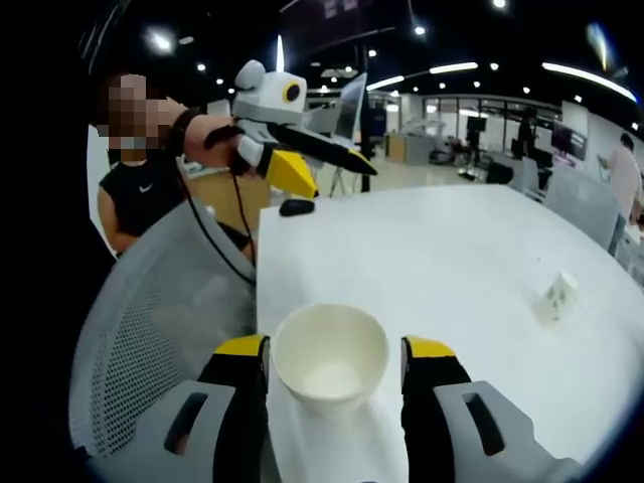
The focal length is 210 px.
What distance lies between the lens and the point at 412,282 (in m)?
0.312

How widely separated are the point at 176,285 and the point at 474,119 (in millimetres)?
5100

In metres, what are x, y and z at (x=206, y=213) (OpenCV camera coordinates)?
(-0.198, -0.049, 0.295)

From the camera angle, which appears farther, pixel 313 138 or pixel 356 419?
pixel 313 138

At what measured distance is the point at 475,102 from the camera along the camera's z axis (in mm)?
3744

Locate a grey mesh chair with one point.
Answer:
(152, 332)

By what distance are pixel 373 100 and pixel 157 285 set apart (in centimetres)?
633.8

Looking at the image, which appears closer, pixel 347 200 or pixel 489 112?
pixel 347 200

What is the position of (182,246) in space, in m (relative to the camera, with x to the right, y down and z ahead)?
(-0.200, 0.002, 0.236)

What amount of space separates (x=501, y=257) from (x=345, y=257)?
0.335 meters

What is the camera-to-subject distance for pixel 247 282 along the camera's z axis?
1.045 feet

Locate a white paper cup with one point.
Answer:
(330, 362)

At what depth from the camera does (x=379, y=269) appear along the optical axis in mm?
346

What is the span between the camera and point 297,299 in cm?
29.6

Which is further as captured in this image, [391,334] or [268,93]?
[391,334]

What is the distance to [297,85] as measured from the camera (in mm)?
198

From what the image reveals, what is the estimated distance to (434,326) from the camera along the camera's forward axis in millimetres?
237

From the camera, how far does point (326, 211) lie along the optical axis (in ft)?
1.836

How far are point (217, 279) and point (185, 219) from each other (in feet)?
0.333
